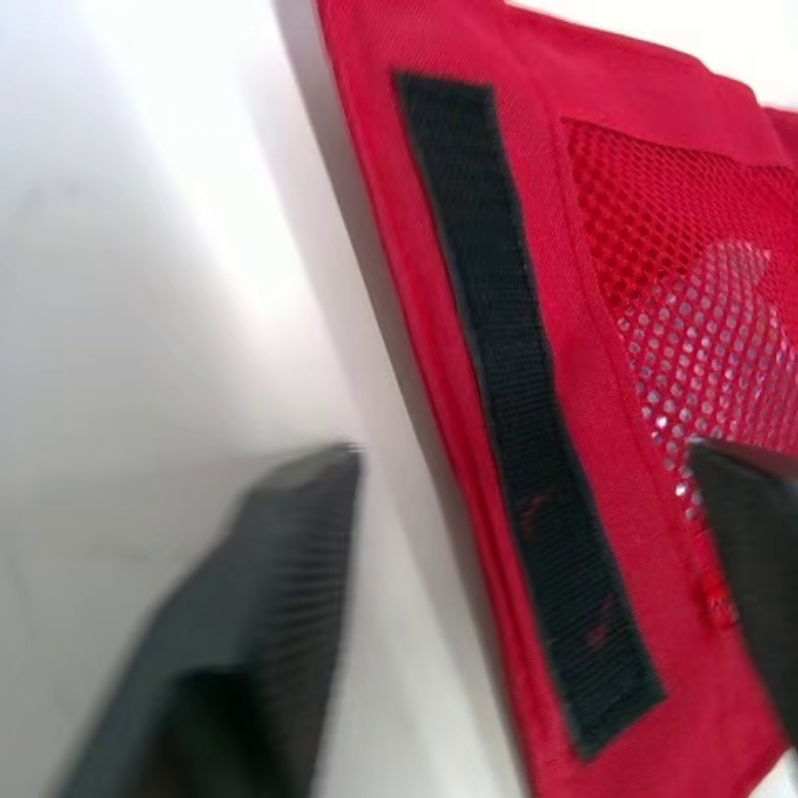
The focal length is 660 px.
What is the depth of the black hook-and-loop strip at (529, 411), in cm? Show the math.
Actual size ≈ 11.7 cm
Opposite edges: (435, 79), (620, 732)
Size in the image = √((620 - 435)² + (732 - 79)²) = 679 px
Distance = focal length × actual size / size in the image = 660 × 11.7 / 679 = 11.4 cm
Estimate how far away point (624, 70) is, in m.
0.16
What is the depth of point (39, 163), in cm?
8.6
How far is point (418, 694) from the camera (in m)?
0.10
